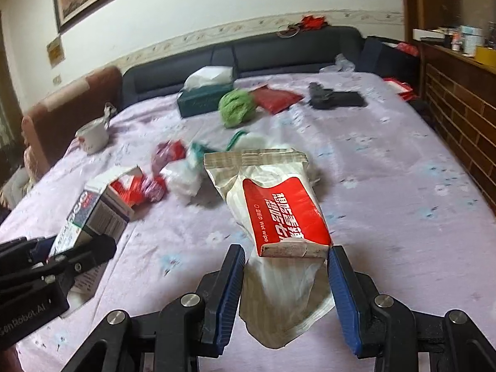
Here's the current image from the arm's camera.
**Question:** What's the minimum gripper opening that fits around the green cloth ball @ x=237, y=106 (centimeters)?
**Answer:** Around 7.1 centimeters across.

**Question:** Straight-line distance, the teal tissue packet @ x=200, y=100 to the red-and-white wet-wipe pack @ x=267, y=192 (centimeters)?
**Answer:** Approximately 49.3 centimeters.

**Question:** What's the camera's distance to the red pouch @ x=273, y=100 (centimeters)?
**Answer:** The camera is 53.1 centimeters from the red pouch @ x=273, y=100.

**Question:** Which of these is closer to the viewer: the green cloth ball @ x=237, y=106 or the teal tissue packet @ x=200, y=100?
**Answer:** Should be the green cloth ball.

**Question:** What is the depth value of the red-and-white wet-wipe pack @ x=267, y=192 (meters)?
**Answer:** It's 0.147 meters away.

